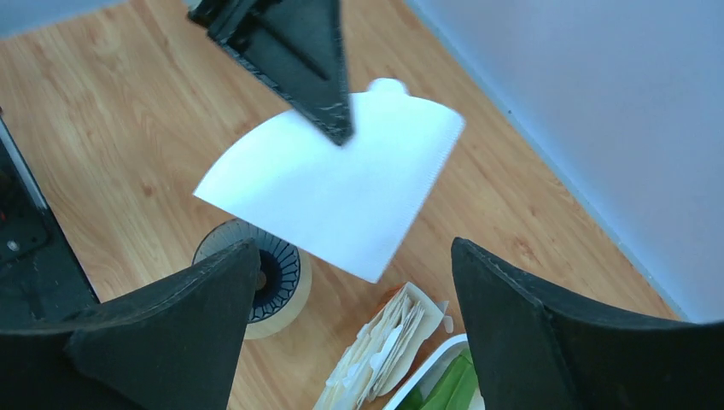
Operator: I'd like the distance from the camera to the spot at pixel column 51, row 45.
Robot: Roughly 58.1 centimeters from the viewpoint.
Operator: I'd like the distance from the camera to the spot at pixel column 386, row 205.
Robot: Roughly 21.8 centimeters from the viewpoint.
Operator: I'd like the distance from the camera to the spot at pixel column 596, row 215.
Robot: Roughly 64.9 centimeters from the viewpoint.
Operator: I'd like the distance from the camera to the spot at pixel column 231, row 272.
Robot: Roughly 11.6 centimeters from the viewpoint.
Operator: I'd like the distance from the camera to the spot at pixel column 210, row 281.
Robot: Roughly 10.0 centimeters from the viewpoint.
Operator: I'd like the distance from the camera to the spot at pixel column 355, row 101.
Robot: Roughly 20.6 centimeters from the viewpoint.
